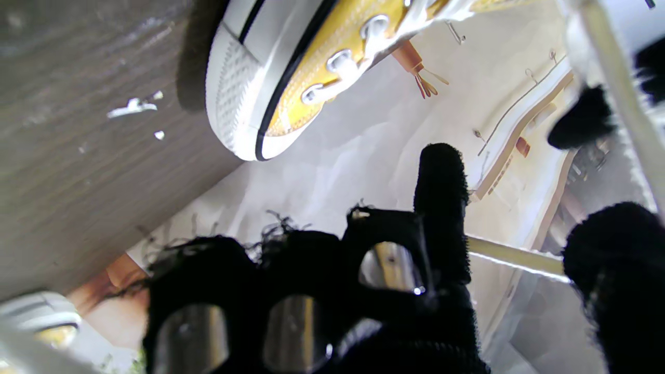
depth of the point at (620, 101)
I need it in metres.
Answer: 0.115
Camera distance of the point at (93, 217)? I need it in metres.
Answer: 0.178
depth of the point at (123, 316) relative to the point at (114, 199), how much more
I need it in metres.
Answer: 0.173
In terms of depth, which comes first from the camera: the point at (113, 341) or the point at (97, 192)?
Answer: point at (97, 192)
